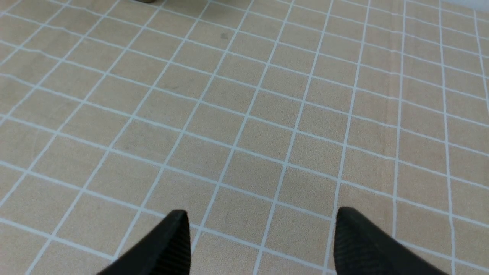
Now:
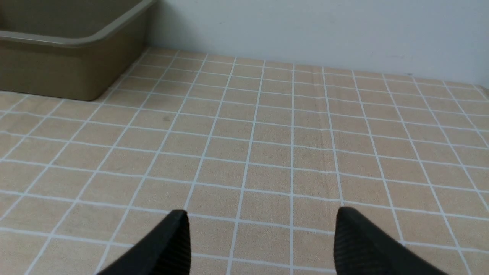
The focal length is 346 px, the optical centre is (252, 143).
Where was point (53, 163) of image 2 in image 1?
[111, 72]
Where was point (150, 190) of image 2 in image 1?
[203, 116]
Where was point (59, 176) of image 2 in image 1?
[117, 87]
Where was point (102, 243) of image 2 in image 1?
[156, 164]
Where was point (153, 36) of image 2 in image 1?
out of view
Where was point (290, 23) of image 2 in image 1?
out of view
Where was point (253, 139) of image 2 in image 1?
[313, 74]
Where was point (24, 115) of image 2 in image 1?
[81, 11]
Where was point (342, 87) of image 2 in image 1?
[423, 22]
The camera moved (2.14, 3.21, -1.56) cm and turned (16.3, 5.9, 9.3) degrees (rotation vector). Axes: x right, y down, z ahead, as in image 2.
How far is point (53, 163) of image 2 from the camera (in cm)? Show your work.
Same point in image 1: (111, 72)
Lens distortion: small
Corrected for the turn = (111, 72) rotated by (-16.3, -5.9, -9.3) degrees = (67, 198)
Shift in y = 198 - 163 = 35 px
Pixels from centre = 198 - 143 = 55 px
Depth = (focal length * move down - pixels from centre * move ahead) / shift = (346 * 3.21 - 55 * (-1.56)) / 35 = (1110.66 - (-85.8)) / 35 = 1196.46 / 35 = 34.2 cm
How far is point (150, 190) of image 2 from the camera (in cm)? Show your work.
Same point in image 1: (203, 116)
Lens distortion: small
Corrected for the turn = (203, 116) rotated by (-16.3, -5.9, -9.3) degrees = (169, 227)
Shift in y = 227 - 190 = 37 px
Pixels from centre = 227 - 143 = 84 px
Depth = (focal length * move down - pixels from centre * move ahead) / shift = (346 * 3.21 - 84 * (-1.56)) / 37 = (1110.66 - (-131.04)) / 37 = 1241.7 / 37 = 33.6 cm
